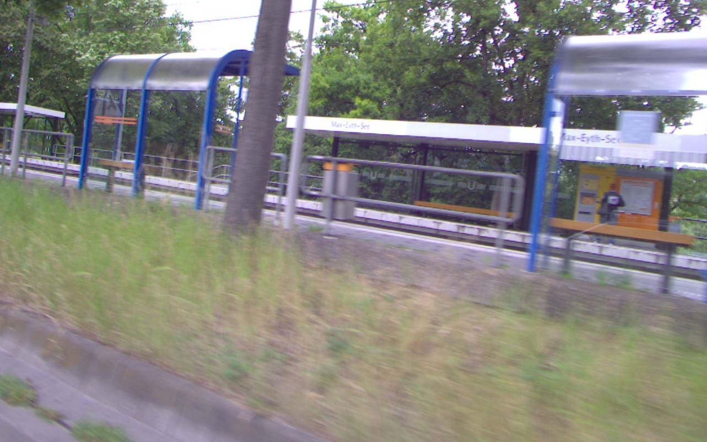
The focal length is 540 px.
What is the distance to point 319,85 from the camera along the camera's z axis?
25.0 m

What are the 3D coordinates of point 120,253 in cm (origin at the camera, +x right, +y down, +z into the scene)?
(-188, 25, 443)

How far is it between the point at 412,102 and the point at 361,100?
12.5ft

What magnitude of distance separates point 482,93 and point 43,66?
3195 centimetres

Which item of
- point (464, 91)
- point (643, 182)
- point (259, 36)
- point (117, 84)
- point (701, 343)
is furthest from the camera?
point (464, 91)

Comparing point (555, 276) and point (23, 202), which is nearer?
point (555, 276)

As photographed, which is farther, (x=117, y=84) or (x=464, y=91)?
(x=464, y=91)

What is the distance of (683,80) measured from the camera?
4.66 metres

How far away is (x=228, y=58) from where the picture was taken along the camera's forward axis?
8.01 m

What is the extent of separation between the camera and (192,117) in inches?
1487

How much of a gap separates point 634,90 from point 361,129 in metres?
12.6

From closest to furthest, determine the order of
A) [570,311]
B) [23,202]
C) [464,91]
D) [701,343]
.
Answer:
[701,343], [570,311], [23,202], [464,91]

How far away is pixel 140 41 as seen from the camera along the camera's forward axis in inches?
1287

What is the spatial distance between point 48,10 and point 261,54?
5521mm

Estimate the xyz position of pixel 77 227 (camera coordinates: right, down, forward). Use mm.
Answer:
(-2554, 52, 5063)

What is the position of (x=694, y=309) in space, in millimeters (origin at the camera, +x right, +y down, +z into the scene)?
(2729, 678, 4375)

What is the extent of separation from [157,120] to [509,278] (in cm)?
3247

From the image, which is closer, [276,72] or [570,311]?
[570,311]

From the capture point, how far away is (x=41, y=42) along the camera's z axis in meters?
32.9

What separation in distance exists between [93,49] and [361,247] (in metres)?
32.0

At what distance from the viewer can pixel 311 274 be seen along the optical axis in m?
5.39

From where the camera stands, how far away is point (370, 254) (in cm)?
598

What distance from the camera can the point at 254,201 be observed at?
547cm
